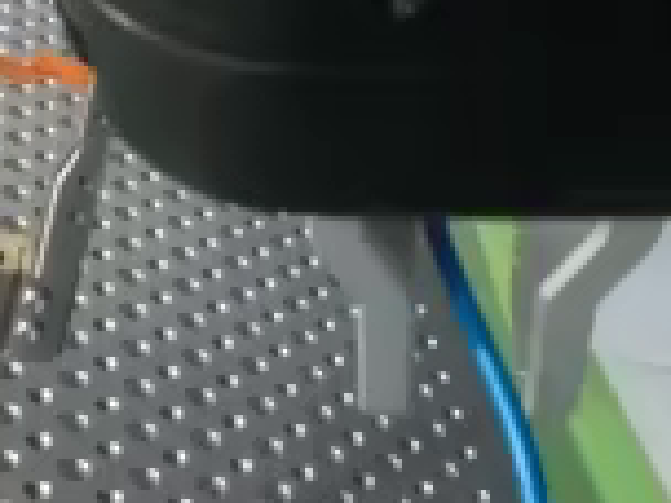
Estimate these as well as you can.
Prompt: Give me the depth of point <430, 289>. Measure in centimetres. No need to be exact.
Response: 53

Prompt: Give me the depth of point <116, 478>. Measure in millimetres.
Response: 381

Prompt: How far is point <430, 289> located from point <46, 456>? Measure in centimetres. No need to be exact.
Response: 19

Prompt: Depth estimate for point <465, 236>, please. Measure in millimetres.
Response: 567

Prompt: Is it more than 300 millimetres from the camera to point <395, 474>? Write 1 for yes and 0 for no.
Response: 1

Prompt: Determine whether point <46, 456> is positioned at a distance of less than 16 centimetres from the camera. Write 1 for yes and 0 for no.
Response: 0

